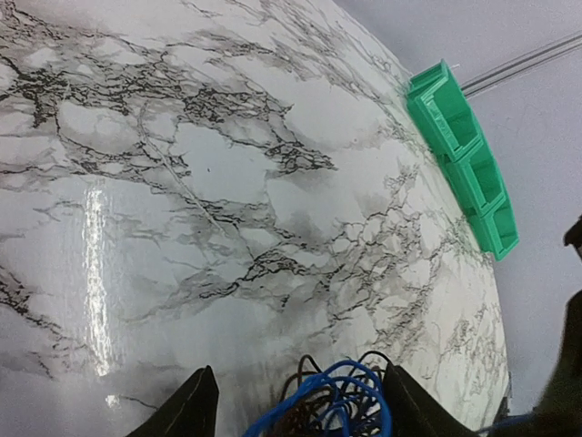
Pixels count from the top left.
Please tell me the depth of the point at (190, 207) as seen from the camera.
0.133 metres
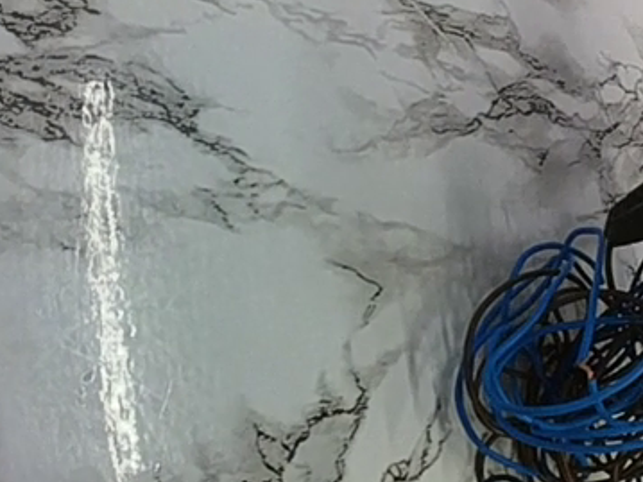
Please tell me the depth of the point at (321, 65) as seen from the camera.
0.157 metres
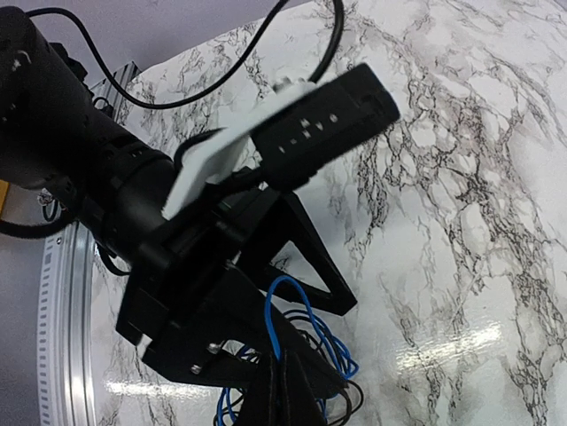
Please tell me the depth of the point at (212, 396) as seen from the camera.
0.205 metres
